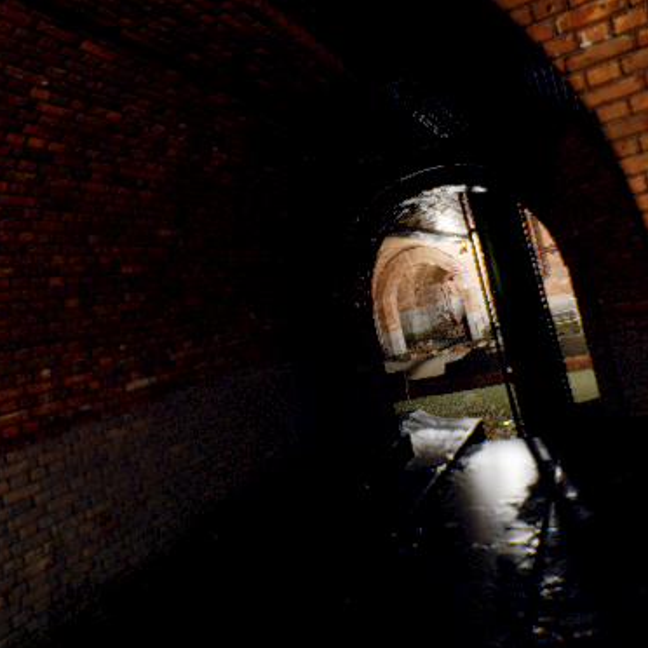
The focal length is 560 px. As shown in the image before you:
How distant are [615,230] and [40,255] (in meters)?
6.47

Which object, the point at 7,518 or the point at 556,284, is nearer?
the point at 7,518

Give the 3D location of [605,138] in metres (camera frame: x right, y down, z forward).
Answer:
(1.39, -0.91, 2.56)

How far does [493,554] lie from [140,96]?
5.35 metres

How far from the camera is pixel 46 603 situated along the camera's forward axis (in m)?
4.54

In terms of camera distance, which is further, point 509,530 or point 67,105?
point 509,530

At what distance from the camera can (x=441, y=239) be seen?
18.4 meters

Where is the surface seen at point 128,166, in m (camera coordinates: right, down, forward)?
(-1.66, -1.38, 4.86)

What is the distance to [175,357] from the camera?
20.0ft

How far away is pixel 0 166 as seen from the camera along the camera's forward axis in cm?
401

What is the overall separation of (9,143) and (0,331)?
1416 mm

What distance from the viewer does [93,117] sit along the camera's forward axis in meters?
4.24

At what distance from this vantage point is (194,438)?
6172 millimetres

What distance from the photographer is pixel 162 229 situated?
5.66m

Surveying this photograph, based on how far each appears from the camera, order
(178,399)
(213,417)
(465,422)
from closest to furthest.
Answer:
1. (178,399)
2. (213,417)
3. (465,422)

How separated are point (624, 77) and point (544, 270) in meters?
20.1

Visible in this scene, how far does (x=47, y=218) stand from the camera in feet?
14.9

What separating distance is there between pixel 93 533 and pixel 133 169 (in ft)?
10.1

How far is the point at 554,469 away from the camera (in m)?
7.21

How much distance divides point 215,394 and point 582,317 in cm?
482

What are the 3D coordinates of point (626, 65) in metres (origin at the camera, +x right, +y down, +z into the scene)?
(1.42, -1.21, 2.40)

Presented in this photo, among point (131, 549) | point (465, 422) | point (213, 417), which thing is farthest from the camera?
point (465, 422)

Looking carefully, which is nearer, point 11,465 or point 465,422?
point 11,465
